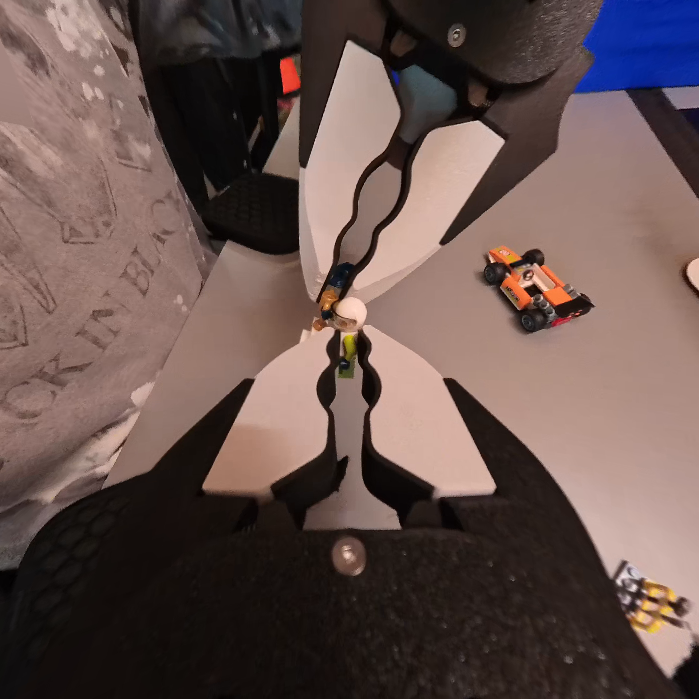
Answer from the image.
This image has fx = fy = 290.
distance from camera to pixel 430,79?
11.9 centimeters.
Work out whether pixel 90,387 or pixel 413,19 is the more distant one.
Pixel 90,387.
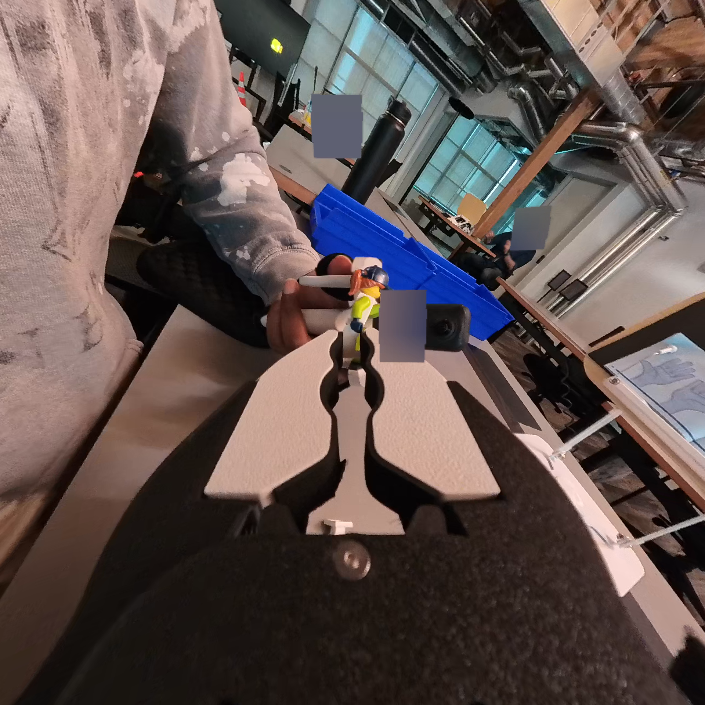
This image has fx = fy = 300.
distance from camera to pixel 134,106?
18.0 centimeters.
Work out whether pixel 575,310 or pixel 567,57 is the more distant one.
Pixel 575,310.
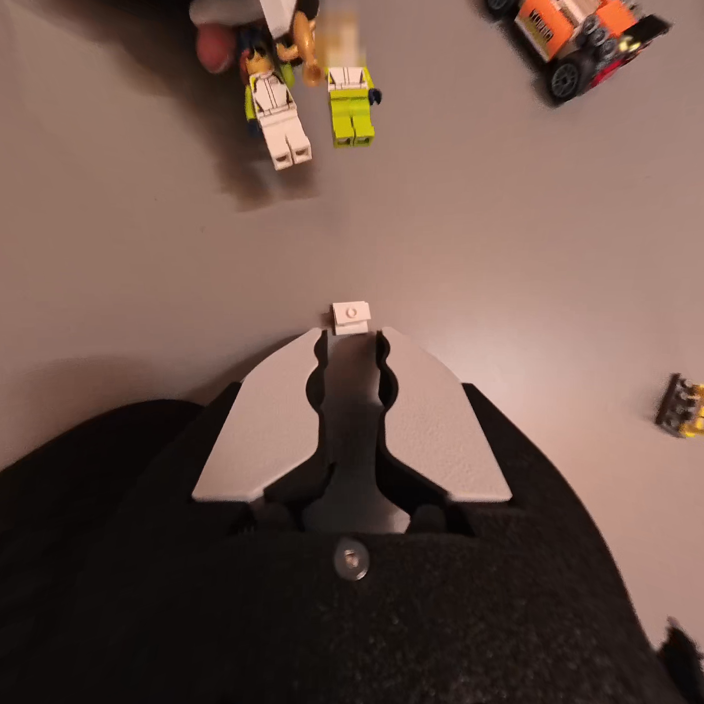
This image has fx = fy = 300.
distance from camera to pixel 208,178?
14.9 centimeters.
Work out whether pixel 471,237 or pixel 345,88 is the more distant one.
Pixel 471,237.
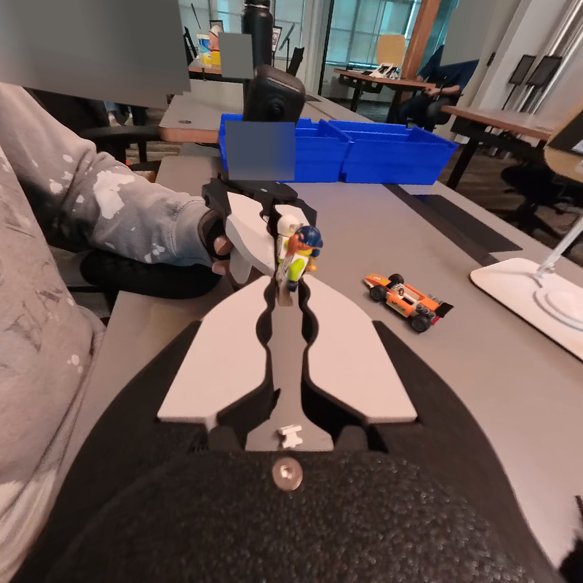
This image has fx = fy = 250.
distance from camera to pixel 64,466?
18.0 centimeters.
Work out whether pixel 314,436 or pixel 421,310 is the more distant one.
Pixel 421,310.
